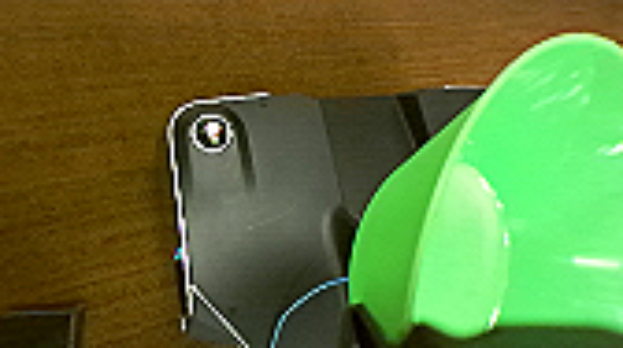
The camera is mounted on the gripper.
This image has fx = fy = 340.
(1) The lime-green bowl at (521, 186) and the surface at (602, 24): which of them is farther from the lens?
Solution: The surface at (602, 24).
(2) Can you tell me which is farther away, the surface at (187, 205) or the surface at (532, 183)?
Solution: The surface at (187, 205).
(3) am i right that the surface at (524, 227) is further from camera than the surface at (439, 146)
Return a boolean.
Solution: True
(4) Give the depth of the surface at (320, 138) relative to the camera. A rough figure will do.
Solution: 514 millimeters.
(5) How far does the surface at (320, 138) sit from the lime-green bowl at (521, 186)? A rough figure will do.
Solution: 352 millimeters.
(6) In this picture, how far from the camera is the surface at (50, 249)? A rough figure will do.
Solution: 526 millimeters.
